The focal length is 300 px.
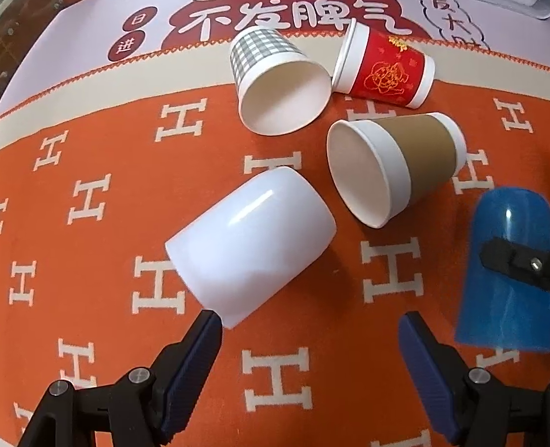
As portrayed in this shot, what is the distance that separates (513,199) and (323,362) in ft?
0.547

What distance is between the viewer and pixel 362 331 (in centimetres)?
19.5

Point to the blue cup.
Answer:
[509, 237]

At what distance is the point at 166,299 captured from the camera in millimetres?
214

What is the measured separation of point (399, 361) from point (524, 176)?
21.7 cm

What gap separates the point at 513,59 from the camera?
0.900 ft

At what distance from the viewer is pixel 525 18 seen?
31.9 cm

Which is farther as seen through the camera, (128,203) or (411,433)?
(128,203)

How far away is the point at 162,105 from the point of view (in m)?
0.274

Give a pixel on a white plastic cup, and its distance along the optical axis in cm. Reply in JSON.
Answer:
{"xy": [252, 242], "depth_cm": 16.8}

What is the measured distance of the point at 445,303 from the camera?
0.638ft

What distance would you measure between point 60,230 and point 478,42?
53.9 cm

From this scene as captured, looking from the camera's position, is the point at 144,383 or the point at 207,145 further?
the point at 207,145

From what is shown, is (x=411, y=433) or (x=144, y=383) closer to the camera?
(x=144, y=383)

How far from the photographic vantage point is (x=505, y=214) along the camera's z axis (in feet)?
0.483

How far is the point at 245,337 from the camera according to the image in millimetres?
201

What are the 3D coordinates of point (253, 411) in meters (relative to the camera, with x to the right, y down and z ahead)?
(-0.019, 0.131, 0.184)

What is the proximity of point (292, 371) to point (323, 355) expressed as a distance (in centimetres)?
2.4

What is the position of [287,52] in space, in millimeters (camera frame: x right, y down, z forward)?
(6, -122, 193)
